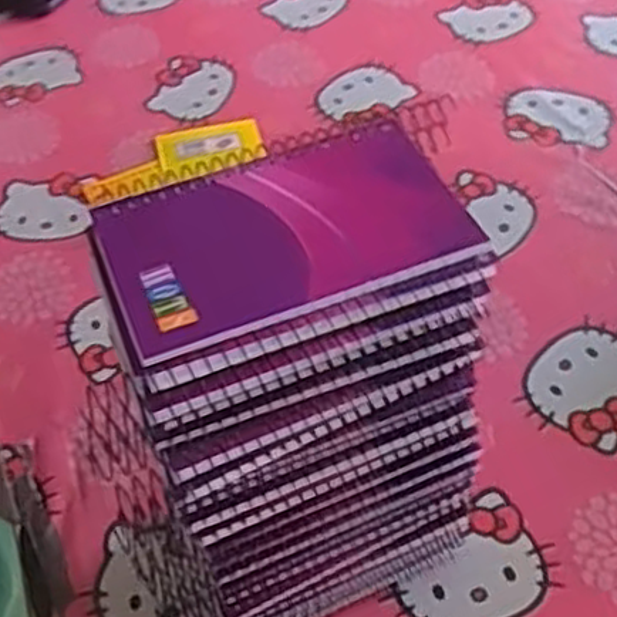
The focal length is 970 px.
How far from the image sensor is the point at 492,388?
591 mm

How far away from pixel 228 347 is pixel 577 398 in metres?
0.319

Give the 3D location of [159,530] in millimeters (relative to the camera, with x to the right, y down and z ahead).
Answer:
(-59, 87, 385)

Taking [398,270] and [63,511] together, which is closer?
[398,270]

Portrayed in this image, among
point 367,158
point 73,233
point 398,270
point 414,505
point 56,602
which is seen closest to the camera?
point 398,270

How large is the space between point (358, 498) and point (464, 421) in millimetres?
57

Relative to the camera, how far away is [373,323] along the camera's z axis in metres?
0.347

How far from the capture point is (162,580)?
1.349ft

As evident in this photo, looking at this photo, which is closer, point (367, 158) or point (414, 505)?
point (367, 158)

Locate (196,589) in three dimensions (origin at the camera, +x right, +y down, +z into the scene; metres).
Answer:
(-0.048, 0.121, 0.425)

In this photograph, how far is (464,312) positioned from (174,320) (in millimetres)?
112

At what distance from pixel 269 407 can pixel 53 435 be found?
0.252 m

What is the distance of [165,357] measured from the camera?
325mm

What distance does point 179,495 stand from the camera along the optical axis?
1.201ft

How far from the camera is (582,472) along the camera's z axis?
0.554 m

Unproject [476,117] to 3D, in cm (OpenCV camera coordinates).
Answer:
(13.3, -15.2, 76.2)

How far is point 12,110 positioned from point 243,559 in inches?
20.53

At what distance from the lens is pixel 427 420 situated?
41.4cm

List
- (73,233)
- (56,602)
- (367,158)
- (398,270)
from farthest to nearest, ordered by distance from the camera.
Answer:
(73,233)
(56,602)
(367,158)
(398,270)

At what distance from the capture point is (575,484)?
0.548 meters

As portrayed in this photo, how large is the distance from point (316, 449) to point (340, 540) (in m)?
0.079

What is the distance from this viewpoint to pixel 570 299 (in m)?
0.630
